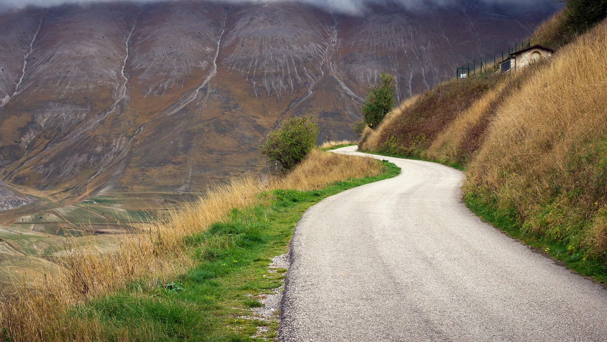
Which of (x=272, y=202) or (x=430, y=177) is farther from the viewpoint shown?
(x=430, y=177)

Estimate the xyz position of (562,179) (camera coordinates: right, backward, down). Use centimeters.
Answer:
(530, -971, 18)

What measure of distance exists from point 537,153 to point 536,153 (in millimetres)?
33

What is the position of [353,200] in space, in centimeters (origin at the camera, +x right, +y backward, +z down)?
(175, -1612, 105)

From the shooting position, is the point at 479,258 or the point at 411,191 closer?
the point at 479,258

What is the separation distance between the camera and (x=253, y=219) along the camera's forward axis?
12.5 metres

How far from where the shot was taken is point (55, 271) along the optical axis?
804 cm

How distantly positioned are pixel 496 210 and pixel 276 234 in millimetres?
5611

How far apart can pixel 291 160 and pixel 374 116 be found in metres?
23.1

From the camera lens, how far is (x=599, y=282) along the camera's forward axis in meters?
6.60

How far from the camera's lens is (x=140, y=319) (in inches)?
200

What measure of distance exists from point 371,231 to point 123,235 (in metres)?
5.76

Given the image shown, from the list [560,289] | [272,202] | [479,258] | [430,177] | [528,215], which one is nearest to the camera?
[560,289]

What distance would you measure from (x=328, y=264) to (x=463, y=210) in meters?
6.77

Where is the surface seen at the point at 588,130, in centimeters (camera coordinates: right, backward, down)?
(598, -1000, -85)

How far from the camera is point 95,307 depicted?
5.61 metres

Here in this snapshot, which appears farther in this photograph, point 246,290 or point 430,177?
point 430,177

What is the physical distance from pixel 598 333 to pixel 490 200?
27.1 ft

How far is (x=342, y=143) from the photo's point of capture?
63.6 m

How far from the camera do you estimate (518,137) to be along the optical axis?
1355 cm

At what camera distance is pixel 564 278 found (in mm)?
6796

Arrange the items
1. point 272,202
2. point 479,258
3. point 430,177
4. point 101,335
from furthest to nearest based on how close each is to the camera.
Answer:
1. point 430,177
2. point 272,202
3. point 479,258
4. point 101,335

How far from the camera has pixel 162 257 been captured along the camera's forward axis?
8840mm
